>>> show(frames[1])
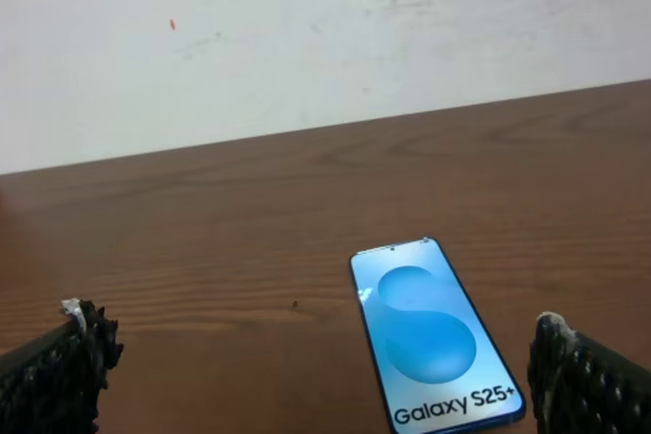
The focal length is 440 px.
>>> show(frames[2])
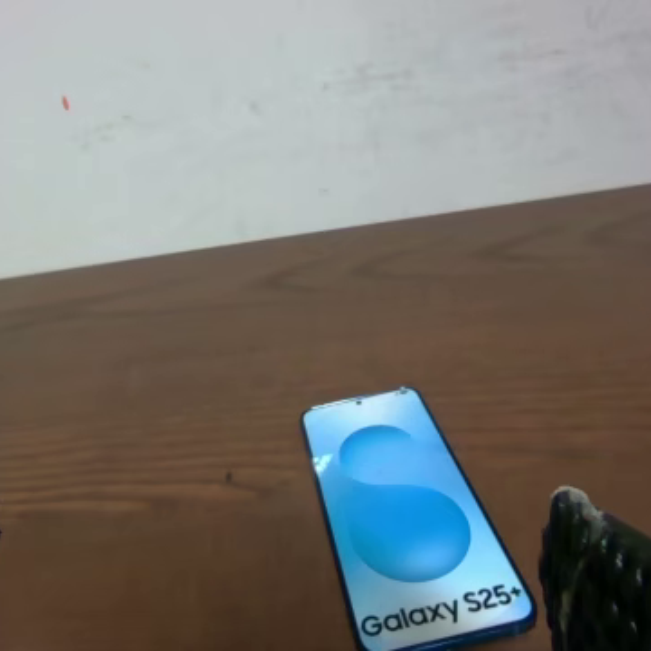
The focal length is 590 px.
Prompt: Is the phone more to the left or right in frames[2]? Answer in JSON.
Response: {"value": "right"}

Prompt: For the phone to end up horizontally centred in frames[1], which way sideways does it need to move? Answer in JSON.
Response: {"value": "left"}

